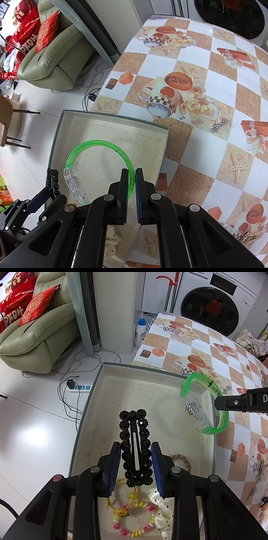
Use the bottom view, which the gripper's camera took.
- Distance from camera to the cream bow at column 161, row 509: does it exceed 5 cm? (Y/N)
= Y
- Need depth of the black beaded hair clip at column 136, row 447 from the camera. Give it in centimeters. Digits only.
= 11.9
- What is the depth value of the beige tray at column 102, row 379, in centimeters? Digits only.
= 22.6
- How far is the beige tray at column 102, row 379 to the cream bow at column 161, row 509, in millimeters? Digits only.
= 227
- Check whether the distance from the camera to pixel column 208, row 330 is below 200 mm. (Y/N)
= N
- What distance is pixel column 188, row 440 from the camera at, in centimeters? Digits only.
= 19.8
